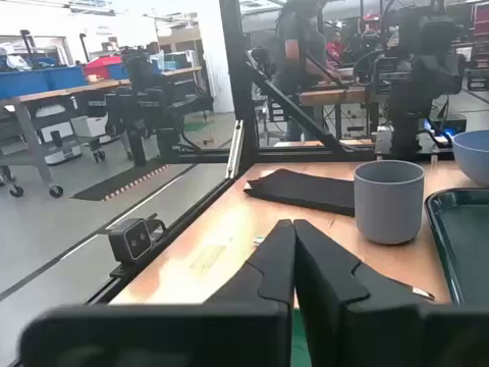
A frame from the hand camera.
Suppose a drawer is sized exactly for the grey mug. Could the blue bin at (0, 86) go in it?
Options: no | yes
no
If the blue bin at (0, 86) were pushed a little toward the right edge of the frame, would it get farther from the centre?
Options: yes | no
no
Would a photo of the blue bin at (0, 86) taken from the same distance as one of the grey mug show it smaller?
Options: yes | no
no
